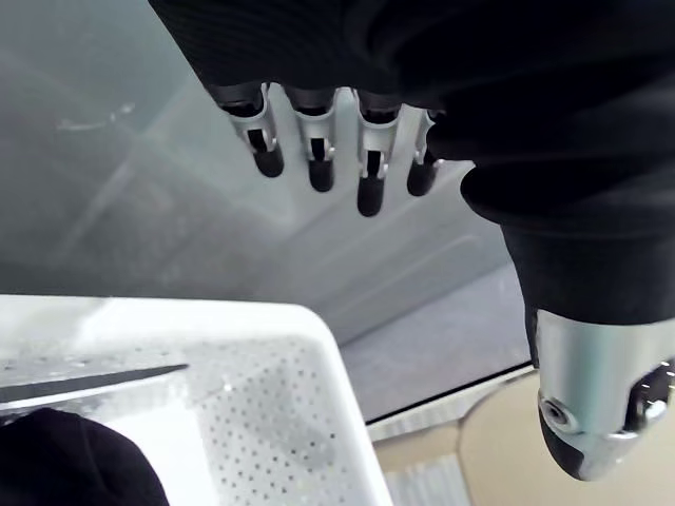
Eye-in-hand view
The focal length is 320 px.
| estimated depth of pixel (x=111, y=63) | 98 mm. |
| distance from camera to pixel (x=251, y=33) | 63 mm. |
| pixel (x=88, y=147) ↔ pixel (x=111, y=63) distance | 32 mm. |
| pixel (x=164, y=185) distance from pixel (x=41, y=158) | 39 mm. |
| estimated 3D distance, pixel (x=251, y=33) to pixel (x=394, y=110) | 74 mm. |
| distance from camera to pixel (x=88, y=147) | 114 mm. |
